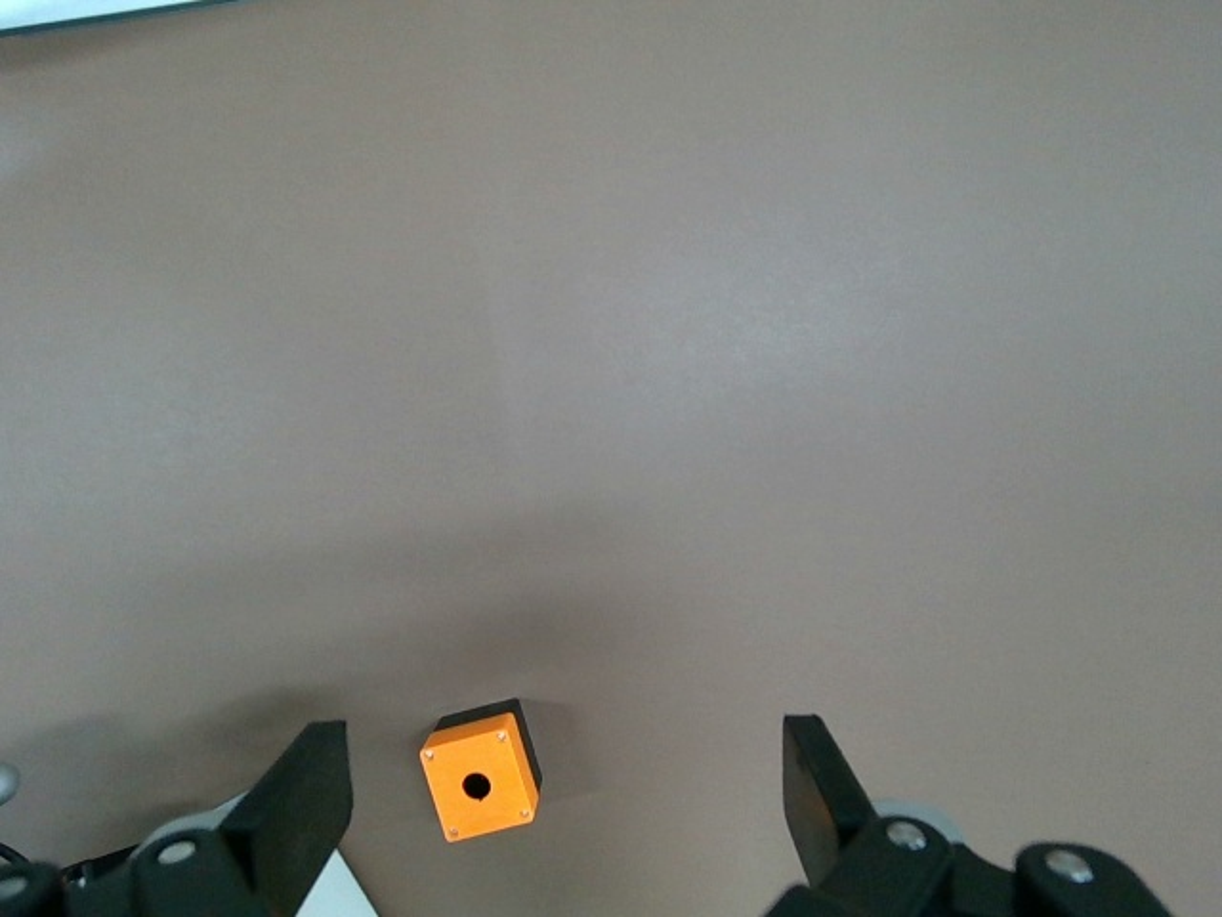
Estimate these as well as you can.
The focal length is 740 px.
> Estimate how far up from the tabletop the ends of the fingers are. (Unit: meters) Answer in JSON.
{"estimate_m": 0.451}
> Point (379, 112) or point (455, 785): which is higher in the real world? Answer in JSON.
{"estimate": "point (455, 785)"}
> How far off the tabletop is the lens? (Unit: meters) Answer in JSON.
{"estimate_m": 0.609}
